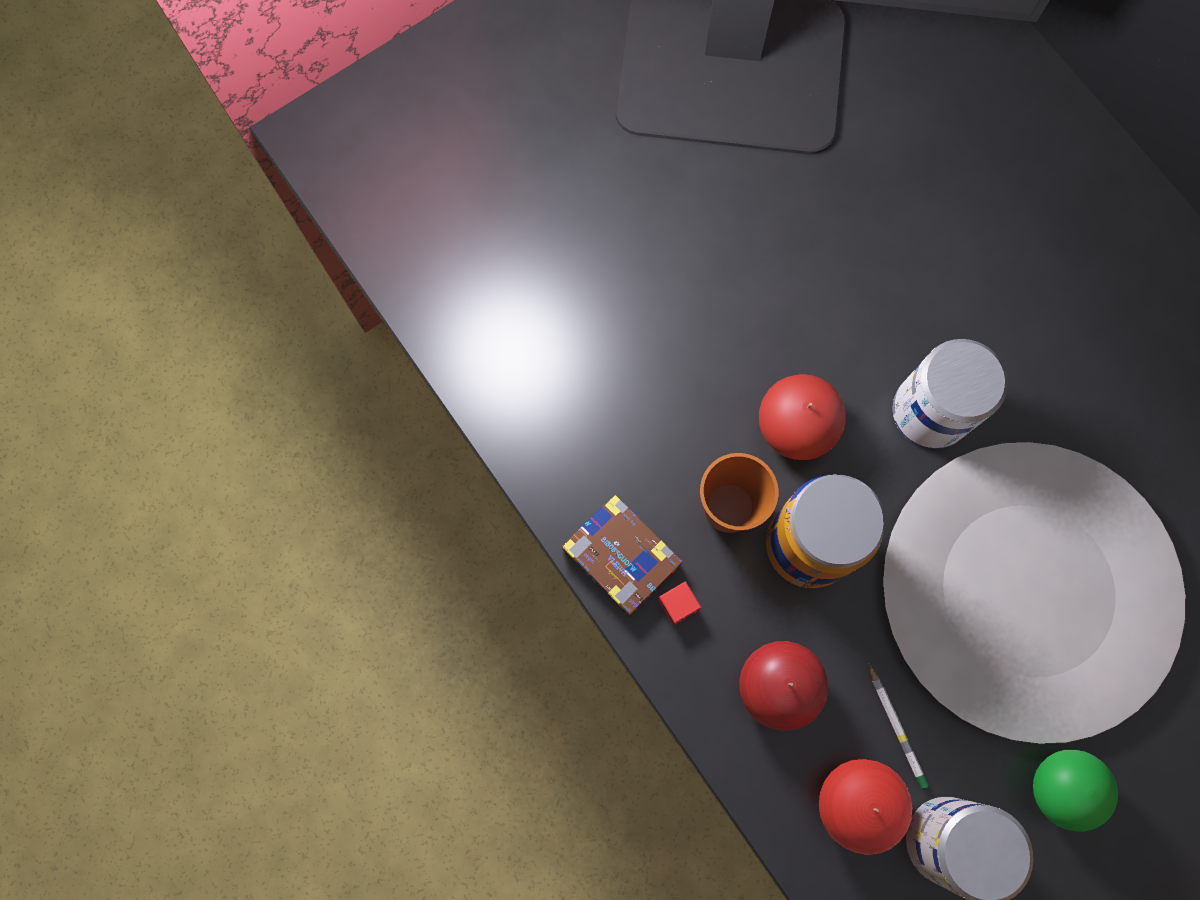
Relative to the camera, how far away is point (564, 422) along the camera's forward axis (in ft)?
3.65

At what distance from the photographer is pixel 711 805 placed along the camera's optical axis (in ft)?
5.39

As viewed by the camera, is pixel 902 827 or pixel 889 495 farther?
pixel 889 495

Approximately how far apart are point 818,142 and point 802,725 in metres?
0.56

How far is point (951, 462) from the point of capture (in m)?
1.08

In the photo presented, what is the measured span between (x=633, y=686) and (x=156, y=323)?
0.90 meters

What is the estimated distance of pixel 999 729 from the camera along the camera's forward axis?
40.67 inches

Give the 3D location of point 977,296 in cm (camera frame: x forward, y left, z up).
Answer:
(113.7, -36.3, 14.7)

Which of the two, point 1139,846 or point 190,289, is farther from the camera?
point 190,289

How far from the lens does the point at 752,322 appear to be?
1132 mm

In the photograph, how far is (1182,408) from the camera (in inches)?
43.77

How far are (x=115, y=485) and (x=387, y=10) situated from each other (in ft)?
3.00

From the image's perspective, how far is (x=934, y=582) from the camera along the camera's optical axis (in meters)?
1.07

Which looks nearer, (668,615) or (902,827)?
(902,827)

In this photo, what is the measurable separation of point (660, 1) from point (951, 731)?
0.76 metres

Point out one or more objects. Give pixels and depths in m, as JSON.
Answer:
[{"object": "plate", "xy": [1034, 592], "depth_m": 1.071}, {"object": "pencil", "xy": [899, 730], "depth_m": 1.042}]

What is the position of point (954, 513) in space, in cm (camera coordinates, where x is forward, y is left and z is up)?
(108.1, -32.4, -5.8)

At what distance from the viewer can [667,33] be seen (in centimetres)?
118.8
